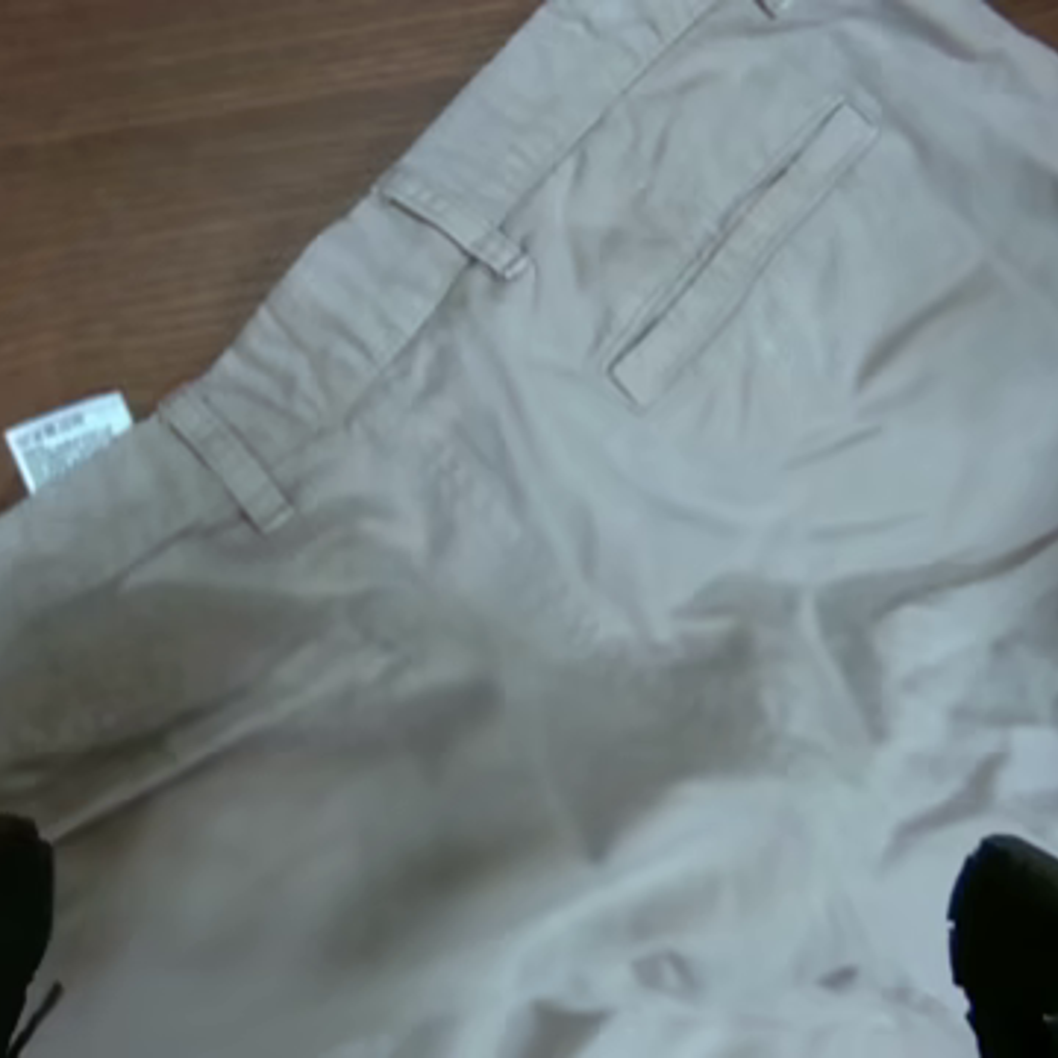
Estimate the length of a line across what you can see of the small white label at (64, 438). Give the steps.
Actual span ~ 3.7 cm
Edges: (15, 464), (125, 408)
Span in the image = sqrt((125 - 15)**2 + (464 - 408)**2) = 123 px
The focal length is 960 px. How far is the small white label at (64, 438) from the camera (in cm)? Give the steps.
Depth = focal length * actual span / span in the image = 960 * 3.7 / 123 = 28.9 cm
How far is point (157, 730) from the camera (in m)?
0.300
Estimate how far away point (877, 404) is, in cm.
34.5
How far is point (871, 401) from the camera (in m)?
0.345
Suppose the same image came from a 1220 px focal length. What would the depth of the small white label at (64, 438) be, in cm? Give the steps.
Depth = focal length * actual span / span in the image = 1220 * 3.7 / 123 = 36.7 cm
